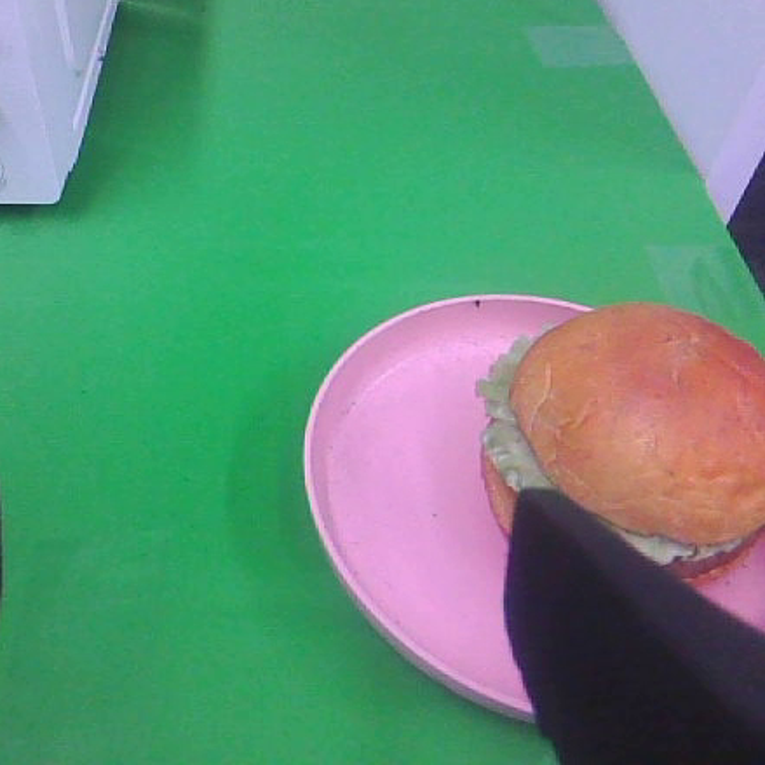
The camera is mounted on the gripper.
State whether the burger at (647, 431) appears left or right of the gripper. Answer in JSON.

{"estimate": "right"}

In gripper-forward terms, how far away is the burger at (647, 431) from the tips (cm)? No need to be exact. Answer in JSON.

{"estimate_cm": 18}

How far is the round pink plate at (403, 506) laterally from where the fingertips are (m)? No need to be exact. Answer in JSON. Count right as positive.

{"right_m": 0.07}

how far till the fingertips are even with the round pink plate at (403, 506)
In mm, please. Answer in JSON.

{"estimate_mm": 239}

